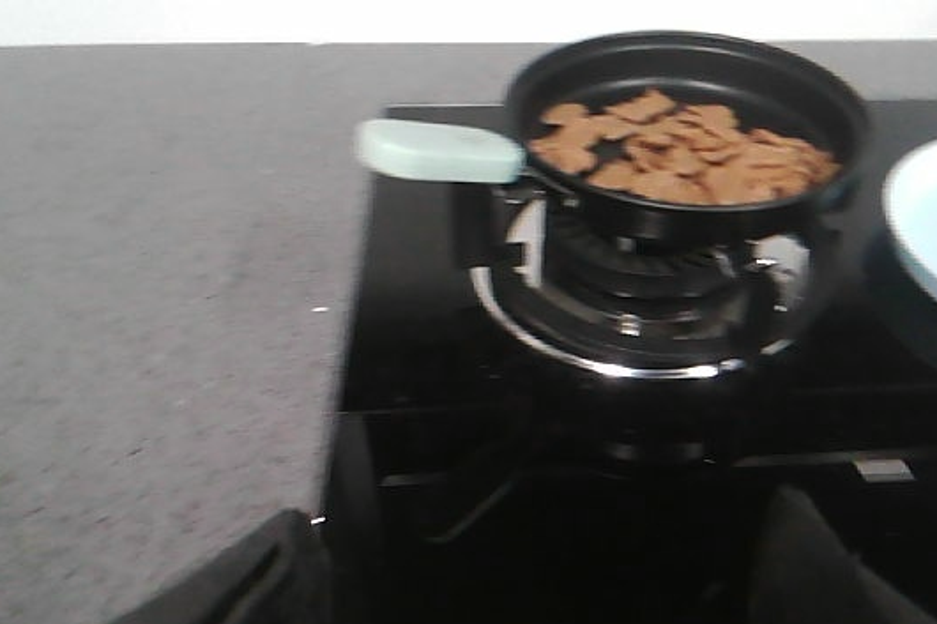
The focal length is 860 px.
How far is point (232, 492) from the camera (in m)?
0.345
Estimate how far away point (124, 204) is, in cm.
48.4
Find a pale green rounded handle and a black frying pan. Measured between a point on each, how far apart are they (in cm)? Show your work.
Pale green rounded handle: at (396, 149), depth: about 29.7 cm
Black frying pan: at (782, 92), depth: about 43.1 cm
Gap across the image: about 17.7 cm
Depth gap = 43.1 - 29.7 = 13.4 cm
Total distance = sqrt(gap across the image^2 + depth gap^2) = sqrt(17.7^2 + 13.4^2) = 22.2 cm
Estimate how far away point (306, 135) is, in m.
0.542
